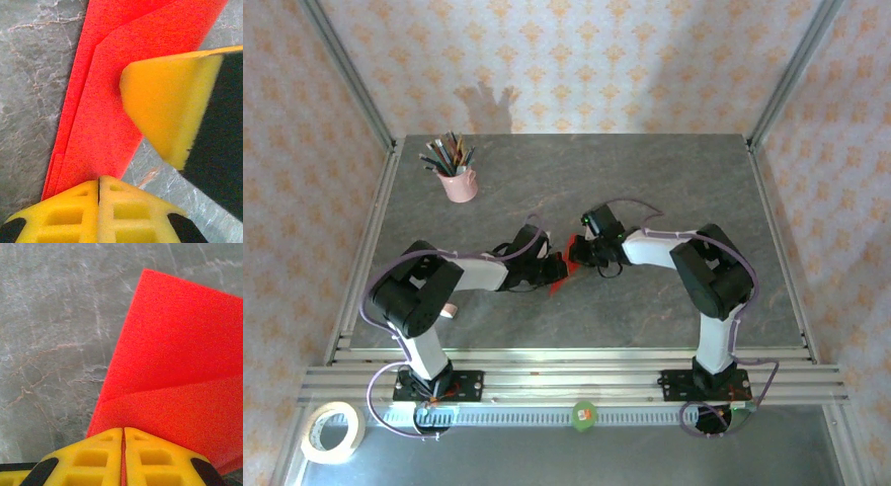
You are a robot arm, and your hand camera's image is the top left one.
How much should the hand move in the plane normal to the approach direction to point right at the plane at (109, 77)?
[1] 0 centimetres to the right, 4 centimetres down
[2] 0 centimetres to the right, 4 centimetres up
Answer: 2
